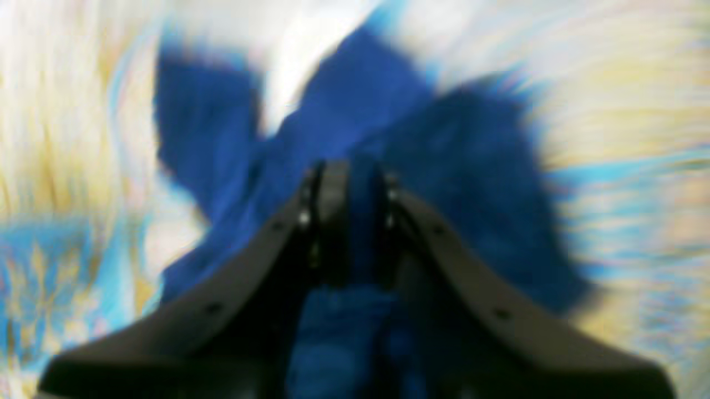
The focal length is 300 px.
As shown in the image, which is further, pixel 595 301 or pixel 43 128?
pixel 595 301

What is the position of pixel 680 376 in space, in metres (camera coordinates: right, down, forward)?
(0.289, 0.157, 0.264)

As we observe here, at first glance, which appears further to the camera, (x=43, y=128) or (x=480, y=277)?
(x=43, y=128)

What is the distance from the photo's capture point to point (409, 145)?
0.173 meters

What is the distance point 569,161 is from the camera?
208 mm

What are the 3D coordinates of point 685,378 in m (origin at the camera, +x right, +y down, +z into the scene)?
(0.297, 0.161, 0.267)

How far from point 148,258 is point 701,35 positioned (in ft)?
1.276

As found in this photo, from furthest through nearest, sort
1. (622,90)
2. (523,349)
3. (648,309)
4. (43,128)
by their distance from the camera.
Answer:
1. (648,309)
2. (622,90)
3. (43,128)
4. (523,349)

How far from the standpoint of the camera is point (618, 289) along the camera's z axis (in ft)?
0.775

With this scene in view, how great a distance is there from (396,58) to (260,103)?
8.1cm

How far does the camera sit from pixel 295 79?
0.168m

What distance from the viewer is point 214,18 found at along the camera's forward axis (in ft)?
0.514

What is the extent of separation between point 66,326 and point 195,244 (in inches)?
3.34

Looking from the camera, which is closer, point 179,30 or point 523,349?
point 523,349

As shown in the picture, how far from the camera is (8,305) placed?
0.163m

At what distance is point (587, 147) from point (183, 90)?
0.843 ft

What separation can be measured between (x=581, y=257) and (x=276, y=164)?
0.224m

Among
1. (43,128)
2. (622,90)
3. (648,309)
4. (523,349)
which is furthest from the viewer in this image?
(648,309)

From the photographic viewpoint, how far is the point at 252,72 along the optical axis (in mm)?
165

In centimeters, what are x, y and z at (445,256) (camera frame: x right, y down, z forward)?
(2.1, 1.4, 7.2)

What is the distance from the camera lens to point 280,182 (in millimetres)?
164

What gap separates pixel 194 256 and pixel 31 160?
9.5 centimetres

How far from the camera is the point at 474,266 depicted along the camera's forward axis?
7.0cm
